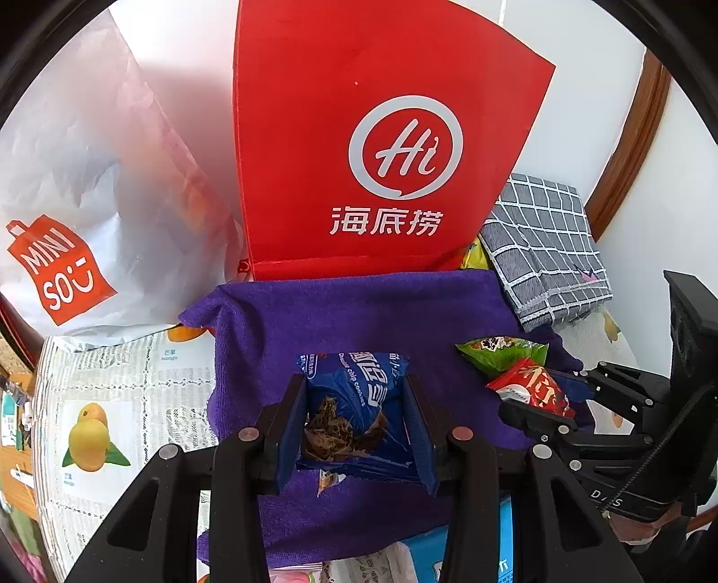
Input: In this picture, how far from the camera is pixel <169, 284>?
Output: Approximately 6.9 inches.
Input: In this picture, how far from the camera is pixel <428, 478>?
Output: Approximately 2.7 inches.
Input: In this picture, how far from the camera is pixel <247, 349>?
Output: Approximately 8.0 inches.
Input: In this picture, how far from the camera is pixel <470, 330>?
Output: Approximately 10.5 inches.
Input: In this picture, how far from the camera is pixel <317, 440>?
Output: Approximately 4.0 inches.
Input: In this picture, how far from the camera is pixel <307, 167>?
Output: Approximately 6.1 inches.
